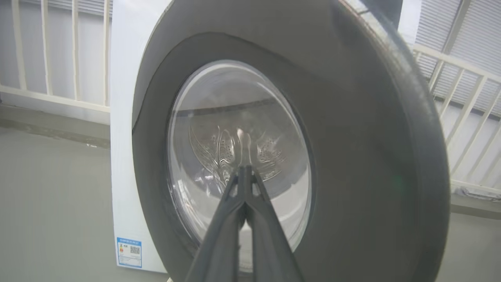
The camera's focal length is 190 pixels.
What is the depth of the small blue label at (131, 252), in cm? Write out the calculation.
Real size ~ 7.0 cm
Edges: (117, 252), (141, 252)
Apparent size = 141 - 117 = 24 px
Depth = focal length * real size / apparent size = 190 * 7.0 / 24 = 55.4 cm
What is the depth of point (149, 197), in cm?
38.2
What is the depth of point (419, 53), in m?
1.156
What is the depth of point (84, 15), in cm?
104.6
